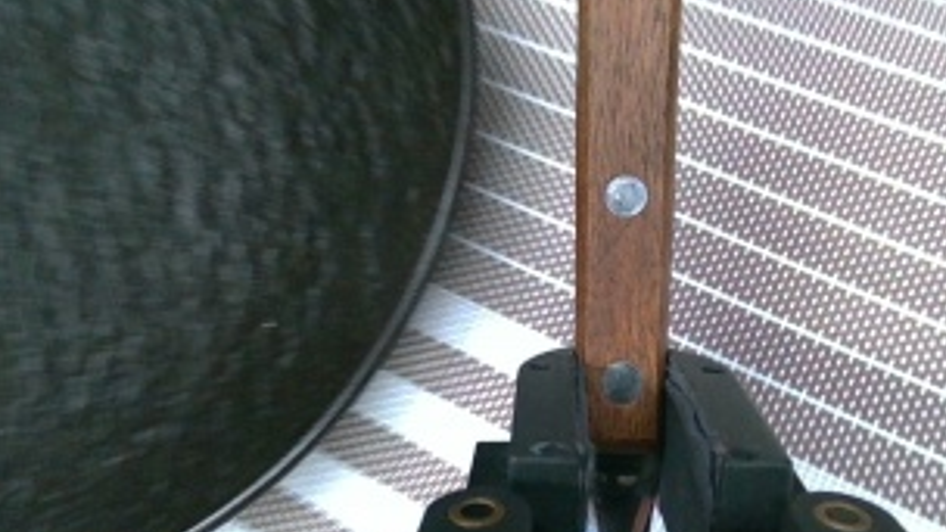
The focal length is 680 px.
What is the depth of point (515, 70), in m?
0.165
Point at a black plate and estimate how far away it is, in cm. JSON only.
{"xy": [182, 144], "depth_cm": 16.2}
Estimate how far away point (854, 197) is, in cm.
14.7
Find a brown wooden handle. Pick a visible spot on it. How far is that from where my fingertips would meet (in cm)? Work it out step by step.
Where the fingertips would meet: pixel (606, 393), depth ≈ 11.2 cm
Brown wooden handle: pixel (630, 23), depth ≈ 8.1 cm
Ahead = object depth - fingertip depth = 8.1 - 11.2 = -3.1 cm
Right of the fingertips ≈ 0.0 cm
Down from the fingertips ≈ -4.6 cm
Straight-line distance = √(ahead² + right² + down²) = √((-3.1)² + 0.0² + (-4.6)²) = 5.5 cm
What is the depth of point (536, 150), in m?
0.160
